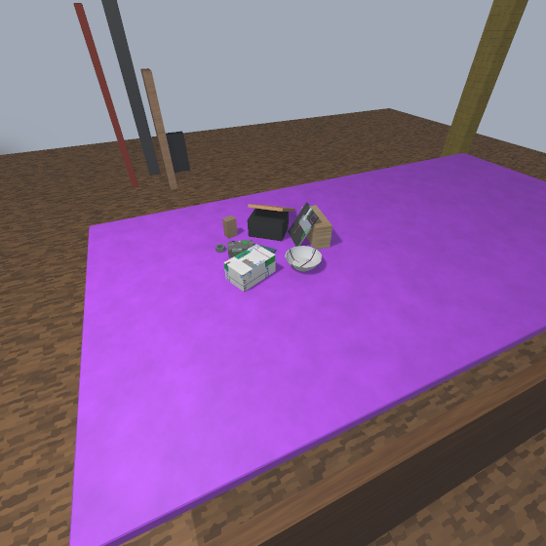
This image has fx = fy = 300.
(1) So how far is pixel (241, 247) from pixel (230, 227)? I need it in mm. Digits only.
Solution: 102
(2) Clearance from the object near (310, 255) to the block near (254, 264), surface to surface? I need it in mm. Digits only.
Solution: 31
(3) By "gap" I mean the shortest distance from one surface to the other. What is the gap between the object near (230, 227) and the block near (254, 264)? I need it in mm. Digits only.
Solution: 144
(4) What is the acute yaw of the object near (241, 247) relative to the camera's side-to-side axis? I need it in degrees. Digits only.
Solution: 9
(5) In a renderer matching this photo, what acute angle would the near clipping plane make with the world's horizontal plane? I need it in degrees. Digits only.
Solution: 50
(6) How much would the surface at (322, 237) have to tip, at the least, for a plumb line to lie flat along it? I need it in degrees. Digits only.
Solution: 0
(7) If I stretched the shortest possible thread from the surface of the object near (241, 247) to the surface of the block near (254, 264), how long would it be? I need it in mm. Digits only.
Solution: 24
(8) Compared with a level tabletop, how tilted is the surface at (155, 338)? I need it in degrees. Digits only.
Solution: 0
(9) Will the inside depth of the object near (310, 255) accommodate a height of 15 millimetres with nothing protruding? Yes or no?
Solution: yes
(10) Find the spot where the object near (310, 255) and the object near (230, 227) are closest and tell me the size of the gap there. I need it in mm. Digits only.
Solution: 197
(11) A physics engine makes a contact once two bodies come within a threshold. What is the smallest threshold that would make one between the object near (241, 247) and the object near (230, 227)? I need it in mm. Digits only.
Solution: 60
